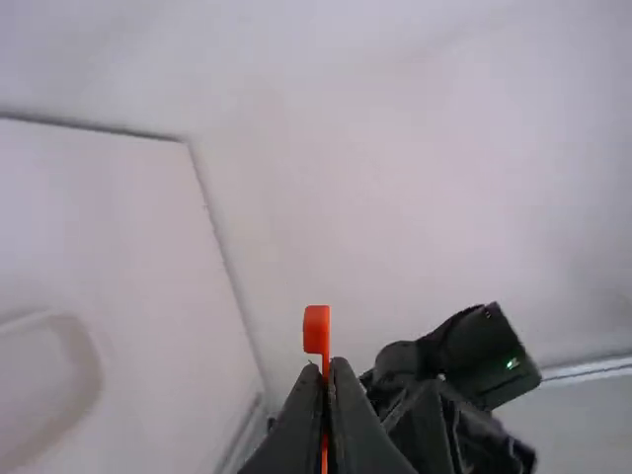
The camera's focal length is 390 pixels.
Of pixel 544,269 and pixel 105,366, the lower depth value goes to pixel 105,366.
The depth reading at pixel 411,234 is 94 cm.
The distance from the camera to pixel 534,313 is 92 cm.
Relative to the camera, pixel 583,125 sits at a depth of 84 cm.
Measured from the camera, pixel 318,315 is 9 cm away.
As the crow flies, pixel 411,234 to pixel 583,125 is 44 cm.
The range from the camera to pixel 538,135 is 86 cm.
